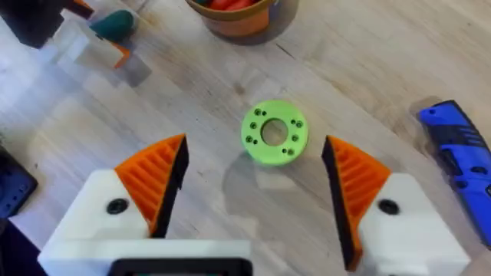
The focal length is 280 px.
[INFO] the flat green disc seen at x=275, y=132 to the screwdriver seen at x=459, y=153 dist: 223 mm.
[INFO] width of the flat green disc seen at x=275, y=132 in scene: 87 mm.
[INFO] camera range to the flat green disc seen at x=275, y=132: 388 mm.
